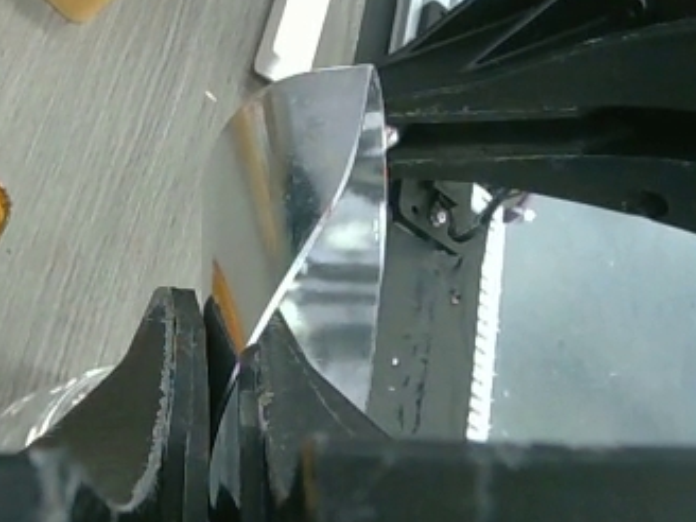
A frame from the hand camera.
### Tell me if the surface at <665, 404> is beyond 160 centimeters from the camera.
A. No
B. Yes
A

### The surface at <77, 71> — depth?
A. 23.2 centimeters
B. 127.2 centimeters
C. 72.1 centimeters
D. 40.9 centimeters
D

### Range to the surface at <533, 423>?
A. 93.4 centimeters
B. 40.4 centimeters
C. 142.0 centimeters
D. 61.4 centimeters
D

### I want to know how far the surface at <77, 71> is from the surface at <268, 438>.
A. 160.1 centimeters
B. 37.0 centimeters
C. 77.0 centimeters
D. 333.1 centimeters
B

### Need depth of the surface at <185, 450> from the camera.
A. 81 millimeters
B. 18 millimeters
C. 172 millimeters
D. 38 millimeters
A

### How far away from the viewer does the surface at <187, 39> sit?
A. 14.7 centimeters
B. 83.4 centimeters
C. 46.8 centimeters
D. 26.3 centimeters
C

